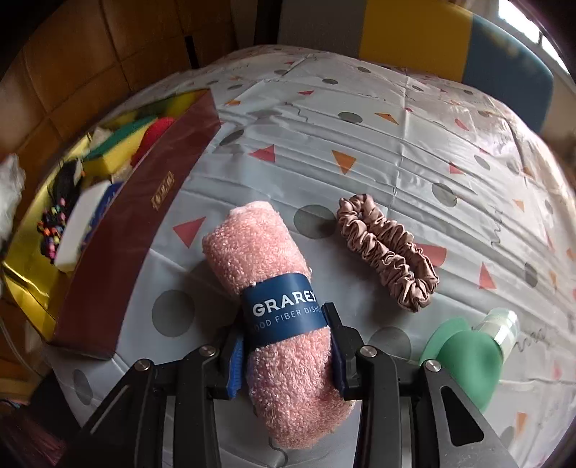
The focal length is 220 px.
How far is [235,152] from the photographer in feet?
0.627

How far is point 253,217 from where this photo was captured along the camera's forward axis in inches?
4.31

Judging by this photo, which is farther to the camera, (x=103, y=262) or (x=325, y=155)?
(x=325, y=155)

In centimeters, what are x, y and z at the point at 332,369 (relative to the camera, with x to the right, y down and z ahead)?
(1.8, 4.6, 7.7)

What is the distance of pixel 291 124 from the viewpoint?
21.5 cm

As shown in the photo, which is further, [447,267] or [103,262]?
[447,267]

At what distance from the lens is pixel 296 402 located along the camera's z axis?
0.068 m

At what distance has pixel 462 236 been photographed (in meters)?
0.143

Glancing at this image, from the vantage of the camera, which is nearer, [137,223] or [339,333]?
[339,333]

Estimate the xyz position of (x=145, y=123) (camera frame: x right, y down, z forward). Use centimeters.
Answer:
(-17.1, -15.6, 19.5)

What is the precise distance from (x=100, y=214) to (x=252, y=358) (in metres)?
0.163

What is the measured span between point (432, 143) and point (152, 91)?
0.683 meters

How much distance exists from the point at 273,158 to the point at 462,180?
20.2 centimetres

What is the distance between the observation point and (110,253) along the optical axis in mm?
103

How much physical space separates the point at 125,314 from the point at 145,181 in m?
0.093

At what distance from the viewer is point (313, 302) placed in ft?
0.304

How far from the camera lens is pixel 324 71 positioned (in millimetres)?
331

